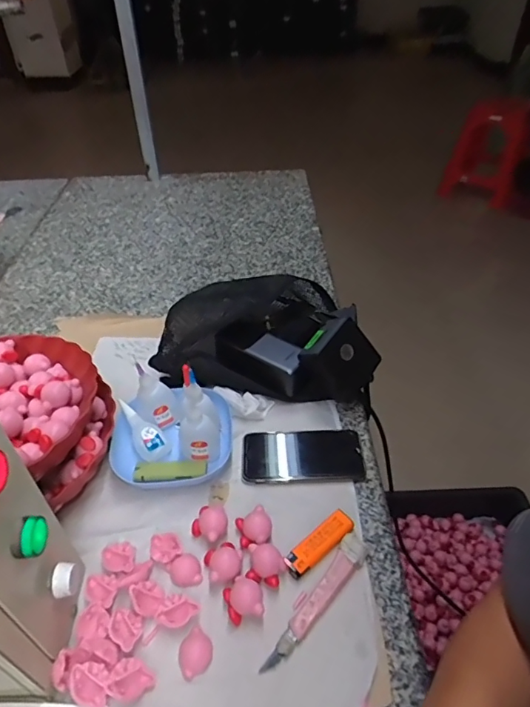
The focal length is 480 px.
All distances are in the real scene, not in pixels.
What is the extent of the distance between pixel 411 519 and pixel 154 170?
1082mm

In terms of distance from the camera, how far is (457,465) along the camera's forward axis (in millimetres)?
1416

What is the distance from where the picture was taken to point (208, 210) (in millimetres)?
1062

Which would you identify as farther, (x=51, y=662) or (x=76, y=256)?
(x=76, y=256)

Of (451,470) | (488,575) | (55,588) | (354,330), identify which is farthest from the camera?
(451,470)

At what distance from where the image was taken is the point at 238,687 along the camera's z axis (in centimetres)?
39.3

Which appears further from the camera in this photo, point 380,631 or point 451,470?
point 451,470

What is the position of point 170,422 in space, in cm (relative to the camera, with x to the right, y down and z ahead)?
(-11.5, 8.5, 58.8)

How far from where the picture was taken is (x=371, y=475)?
53.9cm

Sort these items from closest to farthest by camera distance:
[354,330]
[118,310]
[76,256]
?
[354,330] → [118,310] → [76,256]

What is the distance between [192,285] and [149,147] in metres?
0.511

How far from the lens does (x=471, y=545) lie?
1.156m

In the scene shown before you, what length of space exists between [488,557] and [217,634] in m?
0.928

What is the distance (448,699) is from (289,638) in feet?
0.425

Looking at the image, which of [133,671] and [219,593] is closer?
[133,671]

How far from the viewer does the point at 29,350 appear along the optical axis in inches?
23.45

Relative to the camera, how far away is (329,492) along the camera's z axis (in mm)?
526

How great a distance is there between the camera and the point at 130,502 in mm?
522

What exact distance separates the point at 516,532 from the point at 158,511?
1.122 ft

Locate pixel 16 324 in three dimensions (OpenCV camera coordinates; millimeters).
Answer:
(-398, -47, 771)

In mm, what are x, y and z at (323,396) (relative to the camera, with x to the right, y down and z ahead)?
(75, 55, 623)

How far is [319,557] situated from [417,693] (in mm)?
129

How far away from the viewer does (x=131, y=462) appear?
54.7 cm
